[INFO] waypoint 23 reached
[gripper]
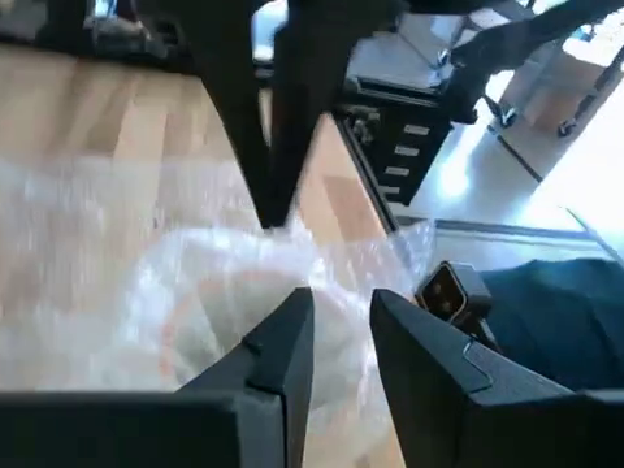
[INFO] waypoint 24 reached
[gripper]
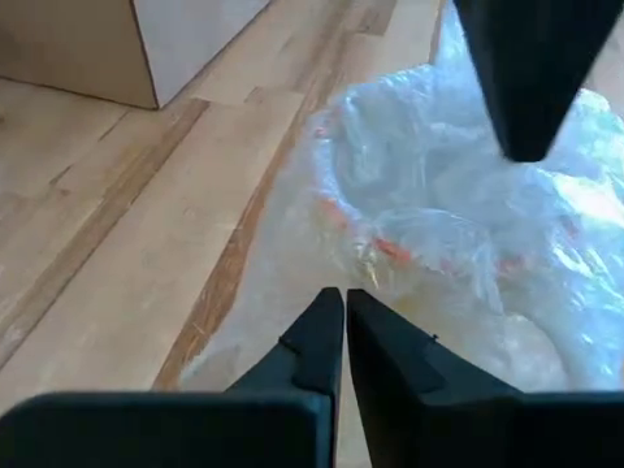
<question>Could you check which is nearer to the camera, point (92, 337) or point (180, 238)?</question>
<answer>Point (92, 337).</answer>
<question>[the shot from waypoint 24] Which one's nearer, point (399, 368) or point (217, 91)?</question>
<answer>Point (399, 368).</answer>
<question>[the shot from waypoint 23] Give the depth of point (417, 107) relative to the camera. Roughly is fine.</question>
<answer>2 ft.</answer>
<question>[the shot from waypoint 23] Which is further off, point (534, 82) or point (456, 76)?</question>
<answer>Point (534, 82).</answer>
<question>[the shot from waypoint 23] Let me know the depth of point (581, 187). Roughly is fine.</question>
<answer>8 ft.</answer>
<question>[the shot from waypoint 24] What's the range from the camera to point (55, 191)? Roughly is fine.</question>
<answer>1 ft.</answer>
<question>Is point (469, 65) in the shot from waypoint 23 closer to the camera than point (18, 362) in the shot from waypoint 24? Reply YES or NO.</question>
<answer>NO.</answer>
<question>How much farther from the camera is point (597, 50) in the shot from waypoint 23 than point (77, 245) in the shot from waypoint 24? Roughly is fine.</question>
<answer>8 ft.</answer>
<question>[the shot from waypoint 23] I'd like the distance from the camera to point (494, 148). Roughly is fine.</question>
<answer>9 ft.</answer>
